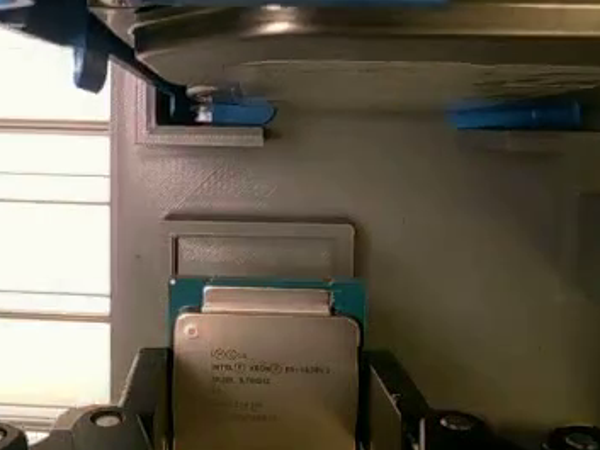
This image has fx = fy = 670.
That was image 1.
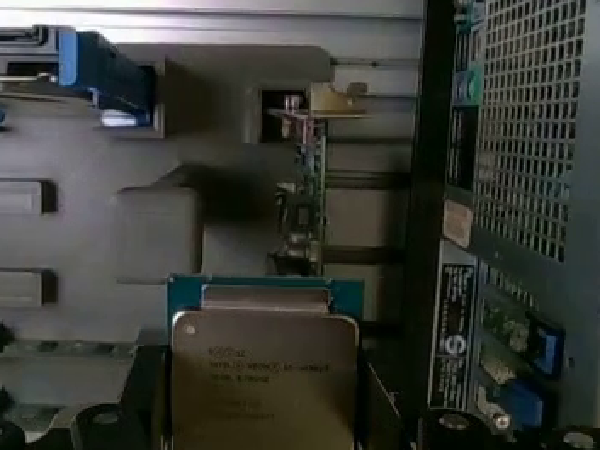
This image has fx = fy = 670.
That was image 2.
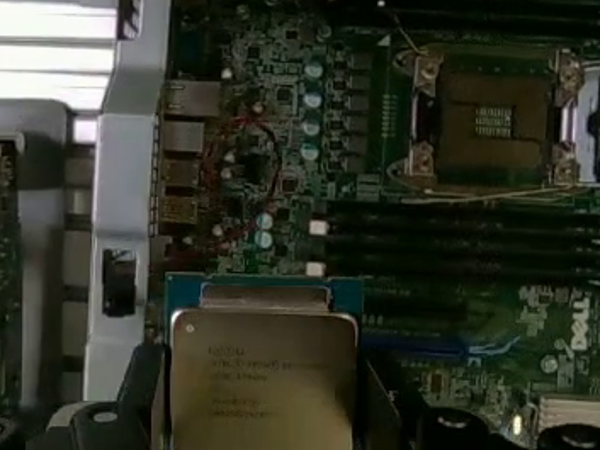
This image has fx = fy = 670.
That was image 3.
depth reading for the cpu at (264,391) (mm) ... 139
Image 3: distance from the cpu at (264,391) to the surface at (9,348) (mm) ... 218
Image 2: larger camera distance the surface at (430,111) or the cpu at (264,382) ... surface at (430,111)
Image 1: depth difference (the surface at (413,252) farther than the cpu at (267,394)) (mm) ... 68
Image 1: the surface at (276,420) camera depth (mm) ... 143
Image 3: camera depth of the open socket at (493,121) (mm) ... 352
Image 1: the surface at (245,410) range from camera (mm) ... 142
